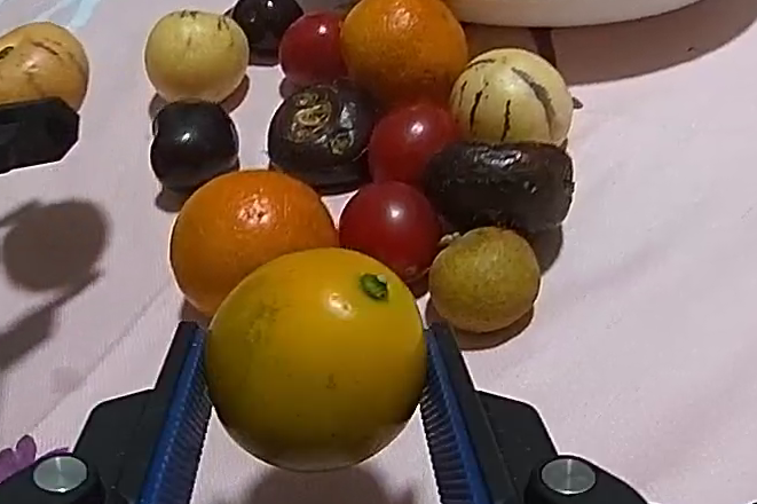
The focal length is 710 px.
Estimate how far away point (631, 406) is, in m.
0.156
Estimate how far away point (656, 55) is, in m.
0.254
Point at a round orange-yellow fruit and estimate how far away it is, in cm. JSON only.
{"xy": [318, 360], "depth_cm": 10.5}
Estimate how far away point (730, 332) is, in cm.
16.3
